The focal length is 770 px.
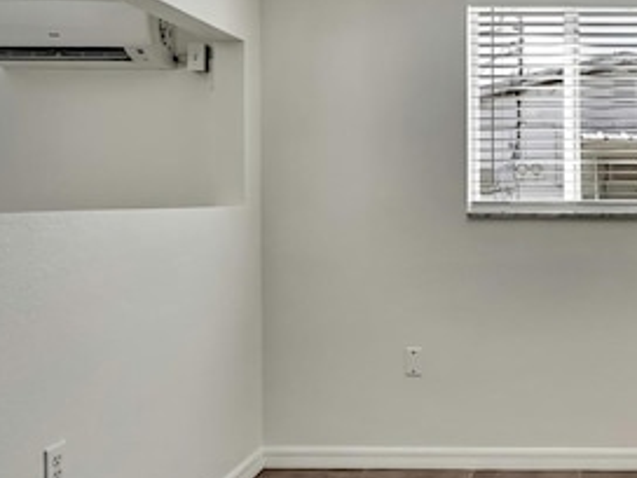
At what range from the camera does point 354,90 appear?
362 centimetres

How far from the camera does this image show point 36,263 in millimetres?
2228

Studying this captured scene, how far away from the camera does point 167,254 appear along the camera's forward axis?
289cm

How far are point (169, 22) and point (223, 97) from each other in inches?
14.7

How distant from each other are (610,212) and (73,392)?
7.50 feet

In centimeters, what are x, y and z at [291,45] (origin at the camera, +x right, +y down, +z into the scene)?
(-10, -89, 369)

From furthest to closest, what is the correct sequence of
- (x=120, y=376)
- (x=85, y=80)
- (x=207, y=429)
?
(x=85, y=80), (x=207, y=429), (x=120, y=376)

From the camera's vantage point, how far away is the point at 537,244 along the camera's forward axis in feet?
11.3

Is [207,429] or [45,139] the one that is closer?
[207,429]

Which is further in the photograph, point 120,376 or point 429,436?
point 429,436

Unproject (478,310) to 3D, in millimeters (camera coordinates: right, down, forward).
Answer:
(745, 332, 3510)

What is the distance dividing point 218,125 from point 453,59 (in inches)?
42.7

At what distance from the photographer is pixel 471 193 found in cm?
351

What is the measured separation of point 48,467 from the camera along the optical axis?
2.24 meters

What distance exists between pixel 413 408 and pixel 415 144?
1232mm

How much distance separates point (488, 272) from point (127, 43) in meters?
1.87

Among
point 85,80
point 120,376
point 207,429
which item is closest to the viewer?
point 120,376

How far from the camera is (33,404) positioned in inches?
86.9

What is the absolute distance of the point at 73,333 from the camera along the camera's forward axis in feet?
7.78

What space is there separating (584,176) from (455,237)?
2.17 feet

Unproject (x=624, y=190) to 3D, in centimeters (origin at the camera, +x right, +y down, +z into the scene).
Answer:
(140, -22, 337)

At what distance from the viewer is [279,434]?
373 cm
